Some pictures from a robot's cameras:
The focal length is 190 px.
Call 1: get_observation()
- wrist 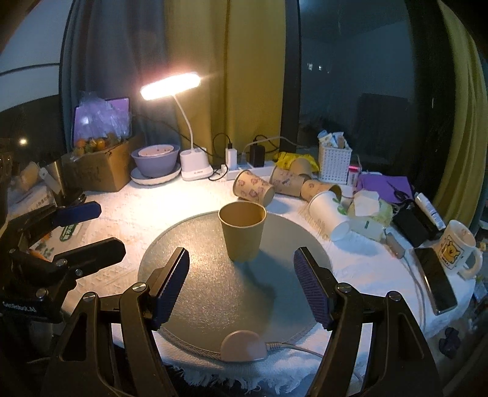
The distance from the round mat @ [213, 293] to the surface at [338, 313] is 0.206 metres.
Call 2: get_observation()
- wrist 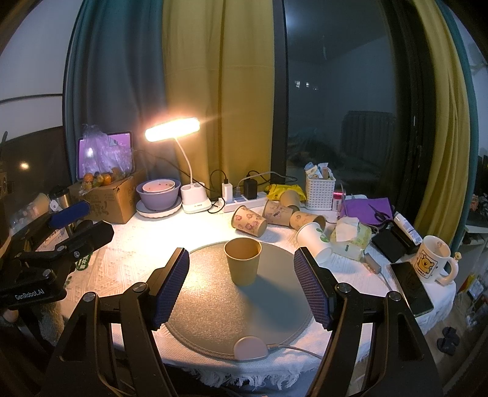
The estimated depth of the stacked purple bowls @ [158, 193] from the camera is 0.566 metres.
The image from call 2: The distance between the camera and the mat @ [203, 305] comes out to 0.298 metres.
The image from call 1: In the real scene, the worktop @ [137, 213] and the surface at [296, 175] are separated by 0.402 metres, point to point.
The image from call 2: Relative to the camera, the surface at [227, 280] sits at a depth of 0.359 metres.
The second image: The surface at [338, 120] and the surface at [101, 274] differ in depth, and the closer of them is the surface at [101, 274].
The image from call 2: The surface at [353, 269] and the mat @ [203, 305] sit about 0.333 metres from each other.
